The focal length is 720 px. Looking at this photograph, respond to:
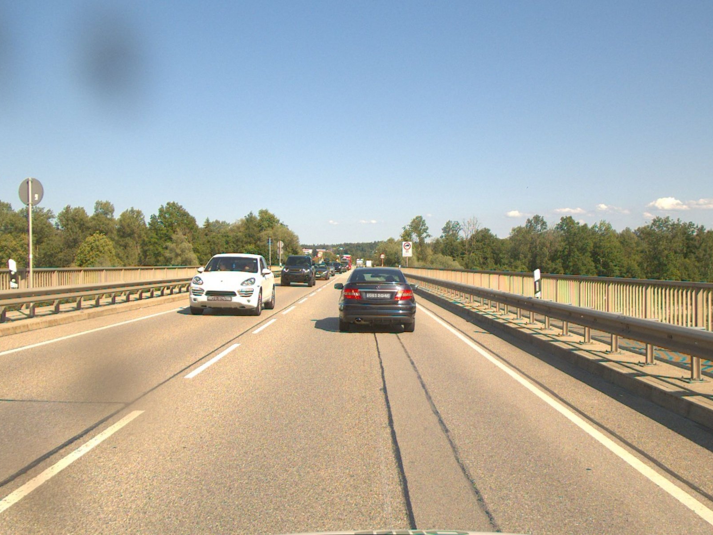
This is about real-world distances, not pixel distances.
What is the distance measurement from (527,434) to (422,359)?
484 cm

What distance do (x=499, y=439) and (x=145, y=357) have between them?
259 inches

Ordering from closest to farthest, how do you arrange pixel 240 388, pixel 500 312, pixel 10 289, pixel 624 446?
pixel 624 446
pixel 240 388
pixel 10 289
pixel 500 312

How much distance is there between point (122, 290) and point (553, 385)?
51.0ft

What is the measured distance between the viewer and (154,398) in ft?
25.8

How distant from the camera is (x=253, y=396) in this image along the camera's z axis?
7965mm

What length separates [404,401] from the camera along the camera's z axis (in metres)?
7.86

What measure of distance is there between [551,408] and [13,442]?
201 inches

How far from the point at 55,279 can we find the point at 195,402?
1404cm

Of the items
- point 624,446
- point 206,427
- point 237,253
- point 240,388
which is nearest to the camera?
point 624,446

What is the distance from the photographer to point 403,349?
40.7ft

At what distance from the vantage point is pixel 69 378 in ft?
29.7

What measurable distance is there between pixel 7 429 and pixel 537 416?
16.2 feet

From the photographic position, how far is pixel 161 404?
24.7ft

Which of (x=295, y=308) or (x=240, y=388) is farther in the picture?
(x=295, y=308)

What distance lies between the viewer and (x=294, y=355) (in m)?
11.5

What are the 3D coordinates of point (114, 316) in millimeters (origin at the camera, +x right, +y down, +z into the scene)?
(-6219, 1196, 18651)

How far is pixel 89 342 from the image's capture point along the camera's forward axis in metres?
13.0

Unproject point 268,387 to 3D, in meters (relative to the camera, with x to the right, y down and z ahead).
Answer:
(-1.05, 1.36, 8.59)

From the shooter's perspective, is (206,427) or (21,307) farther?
(21,307)

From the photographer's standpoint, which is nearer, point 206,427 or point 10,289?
point 206,427

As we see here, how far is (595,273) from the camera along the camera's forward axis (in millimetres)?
15269

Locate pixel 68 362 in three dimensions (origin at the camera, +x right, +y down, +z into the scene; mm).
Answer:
(-4126, 1294, 10424)
